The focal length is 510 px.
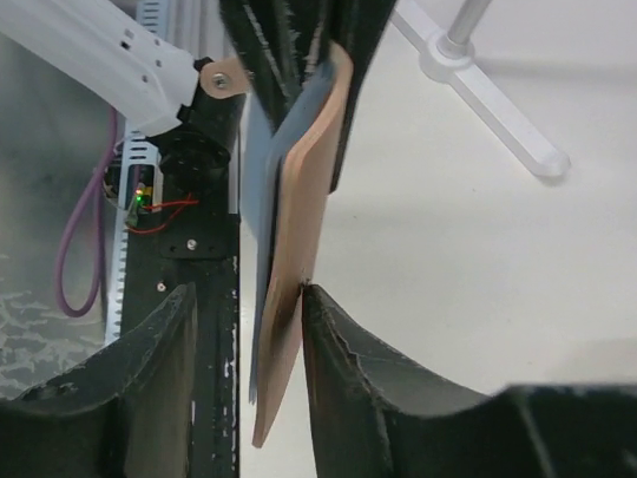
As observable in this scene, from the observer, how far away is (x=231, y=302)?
0.501 m

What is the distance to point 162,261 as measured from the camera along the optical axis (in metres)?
0.503

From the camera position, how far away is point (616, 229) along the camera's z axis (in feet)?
1.903

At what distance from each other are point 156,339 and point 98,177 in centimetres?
48.2

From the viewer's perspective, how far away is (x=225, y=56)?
59.7 centimetres

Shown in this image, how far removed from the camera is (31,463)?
0.042 m

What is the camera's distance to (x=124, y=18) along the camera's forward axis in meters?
0.360

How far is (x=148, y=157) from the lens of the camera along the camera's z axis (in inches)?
21.38

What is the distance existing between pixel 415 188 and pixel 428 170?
2.7 cm

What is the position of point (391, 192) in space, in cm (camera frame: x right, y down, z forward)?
(7.6, -5.0, 56.4)

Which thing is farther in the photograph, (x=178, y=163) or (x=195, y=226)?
(x=195, y=226)

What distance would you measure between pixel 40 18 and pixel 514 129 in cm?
48.2

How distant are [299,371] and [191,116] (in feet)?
0.836

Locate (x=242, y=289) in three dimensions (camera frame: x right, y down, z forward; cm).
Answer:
(-7.8, 5.1, 50.9)

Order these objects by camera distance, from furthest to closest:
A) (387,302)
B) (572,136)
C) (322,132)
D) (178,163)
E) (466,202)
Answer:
1. (572,136)
2. (466,202)
3. (387,302)
4. (178,163)
5. (322,132)

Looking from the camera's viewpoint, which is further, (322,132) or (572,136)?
(572,136)

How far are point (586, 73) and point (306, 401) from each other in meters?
0.508

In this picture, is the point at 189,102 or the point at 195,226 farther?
the point at 195,226

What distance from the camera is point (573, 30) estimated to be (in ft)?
2.189

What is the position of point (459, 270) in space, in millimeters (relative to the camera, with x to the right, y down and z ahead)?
(142, 33, 543)

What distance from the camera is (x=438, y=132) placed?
1.954 ft

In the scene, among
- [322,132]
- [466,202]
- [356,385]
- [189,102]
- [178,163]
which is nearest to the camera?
[356,385]

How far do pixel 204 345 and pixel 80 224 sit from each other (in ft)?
0.601
